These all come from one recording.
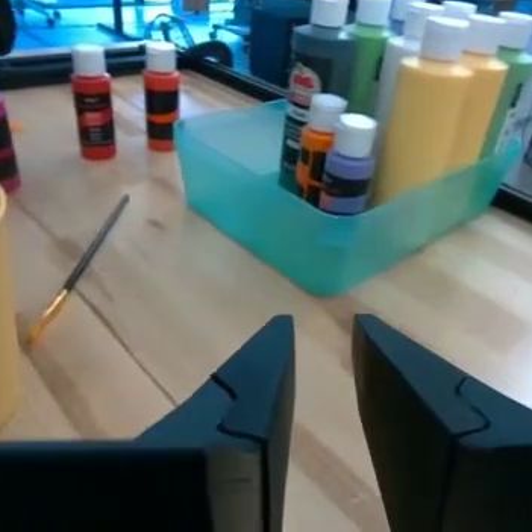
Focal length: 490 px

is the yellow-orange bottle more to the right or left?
right
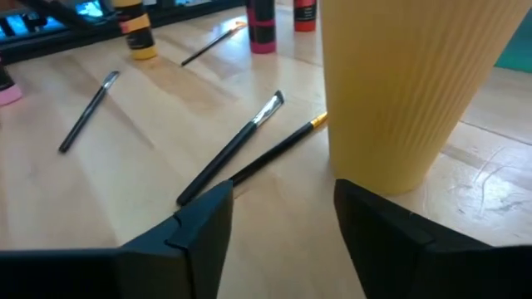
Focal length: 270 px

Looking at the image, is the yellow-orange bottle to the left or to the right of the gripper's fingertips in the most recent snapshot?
left
